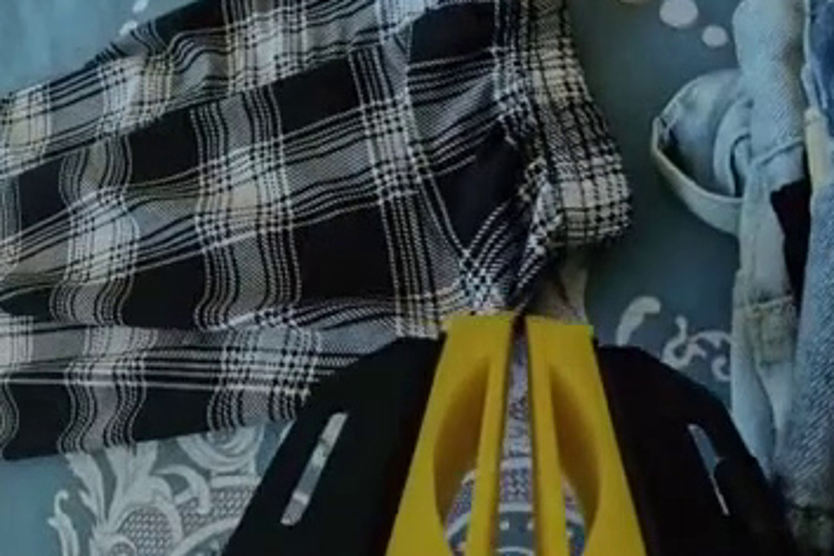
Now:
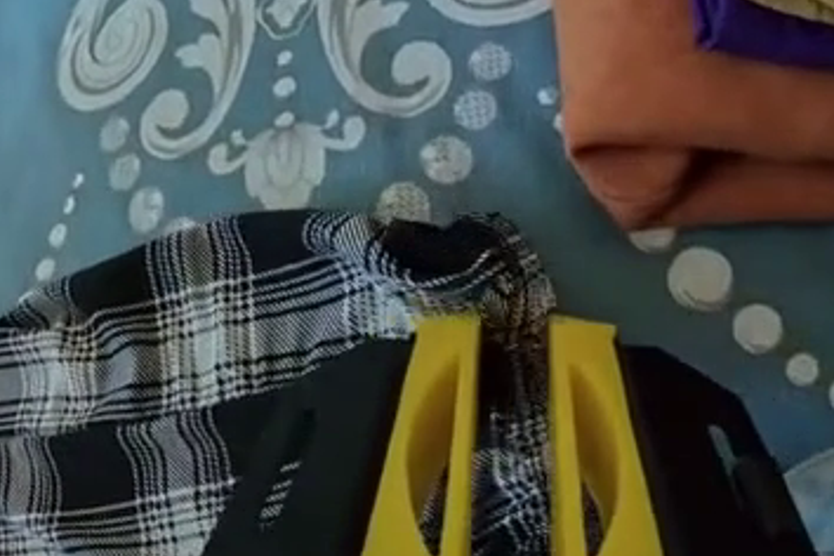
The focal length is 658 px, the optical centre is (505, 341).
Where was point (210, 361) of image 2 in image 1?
[270, 56]
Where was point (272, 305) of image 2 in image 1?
[320, 17]
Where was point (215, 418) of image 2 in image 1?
[273, 90]
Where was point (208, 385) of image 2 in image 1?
[268, 70]
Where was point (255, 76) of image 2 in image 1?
out of view
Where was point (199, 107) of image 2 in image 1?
out of view
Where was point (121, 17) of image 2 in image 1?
out of view
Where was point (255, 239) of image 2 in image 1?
out of view
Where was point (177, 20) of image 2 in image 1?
out of view
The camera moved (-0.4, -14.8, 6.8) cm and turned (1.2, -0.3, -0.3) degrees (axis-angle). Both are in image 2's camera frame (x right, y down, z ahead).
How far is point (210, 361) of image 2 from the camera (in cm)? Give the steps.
Match in image 1: (270, 56)
Lens distortion: too large to triangulate
Depth ≈ 23.9 cm
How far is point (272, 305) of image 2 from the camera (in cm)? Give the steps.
Match in image 1: (320, 17)
Lens distortion: too large to triangulate
Depth ≈ 23.7 cm
